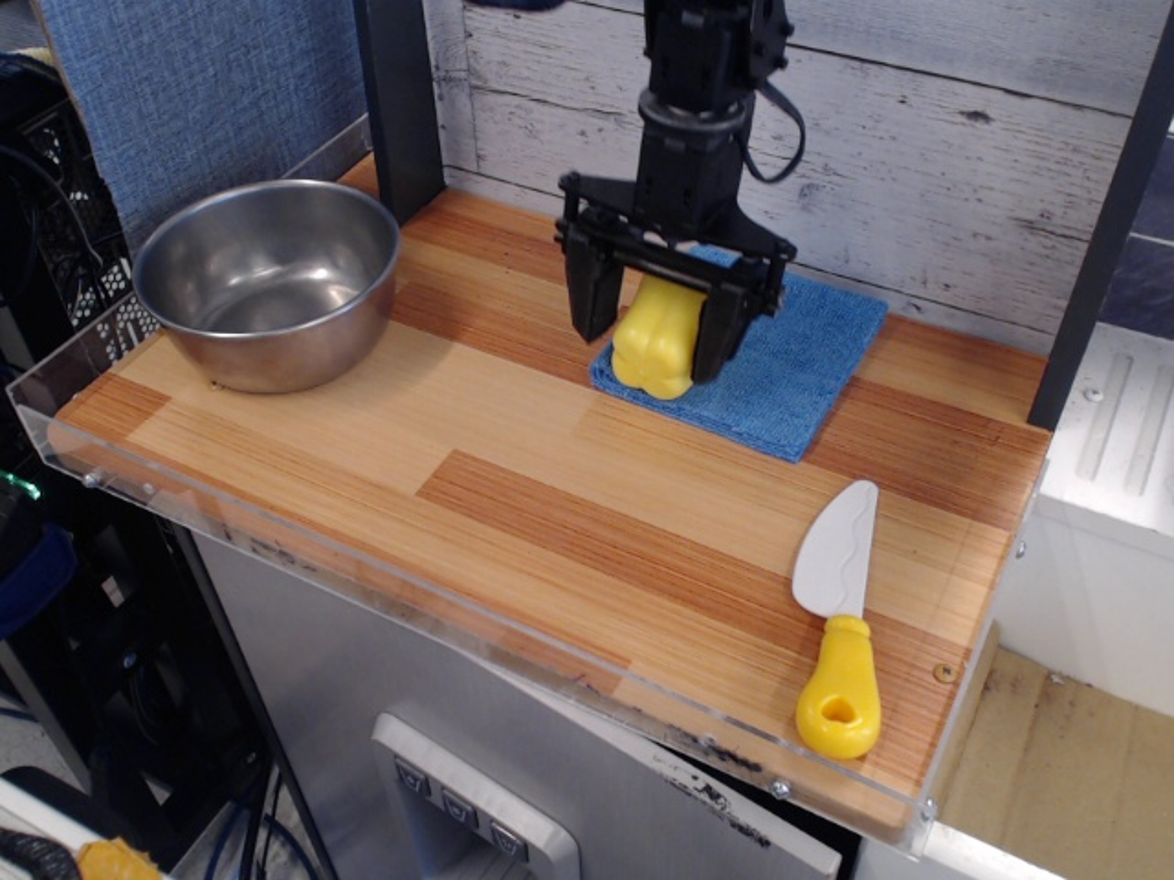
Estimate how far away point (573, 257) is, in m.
0.463
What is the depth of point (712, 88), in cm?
39.8
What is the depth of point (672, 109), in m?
0.410
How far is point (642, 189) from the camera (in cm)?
43.4
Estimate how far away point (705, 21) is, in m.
0.389
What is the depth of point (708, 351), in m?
0.455
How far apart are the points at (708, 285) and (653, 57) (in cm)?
9.2
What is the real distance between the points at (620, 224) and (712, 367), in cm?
7.3
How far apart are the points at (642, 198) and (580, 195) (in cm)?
3.1
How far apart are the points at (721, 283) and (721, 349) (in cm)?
2.7
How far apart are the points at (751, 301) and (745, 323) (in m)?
0.024
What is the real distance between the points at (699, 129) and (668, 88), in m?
0.020
